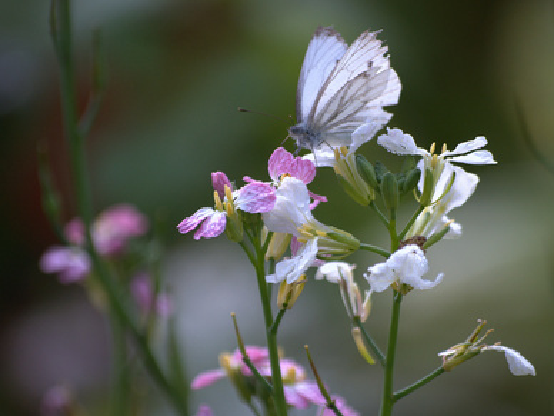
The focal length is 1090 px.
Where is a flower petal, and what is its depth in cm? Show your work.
Location: (296, 265)
Edge pixels: (267, 282), (317, 246)
Size in pixels = sqrt((317 - 267)^2 + (282 - 246)^2) = 62 px
Physical size: about 1.2 cm
Distance from the camera = focal length * physical size / size in pixels = 1090 * 1.2 / 62 = 21.1 cm
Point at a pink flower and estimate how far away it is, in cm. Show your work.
Location: (226, 205)
Edge pixels: (179, 230), (270, 186)
Size in pixels = sqrt((270 - 179)^2 + (230 - 186)^2) = 101 px
Physical size: about 2.0 cm
Distance from the camera = focal length * physical size / size in pixels = 1090 * 2.0 / 101 = 21.6 cm
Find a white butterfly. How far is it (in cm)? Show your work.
Location: (343, 90)
Edge pixels: (314, 150), (370, 32)
Size in pixels = sqrt((370 - 314)^2 + (150 - 32)^2) = 131 px
Physical size: about 3.2 cm
Distance from the camera = focal length * physical size / size in pixels = 1090 * 3.2 / 131 = 26.6 cm
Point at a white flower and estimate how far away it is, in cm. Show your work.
Location: (440, 179)
Edge pixels: (433, 146), (453, 238)
Size in pixels = sqrt((453 - 433)^2 + (238 - 146)^2) = 94 px
Physical size: about 2.0 cm
Distance from the camera = focal length * physical size / size in pixels = 1090 * 2.0 / 94 = 23.2 cm
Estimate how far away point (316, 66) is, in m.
0.26
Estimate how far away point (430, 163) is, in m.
0.23
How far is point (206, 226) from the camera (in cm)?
21.3
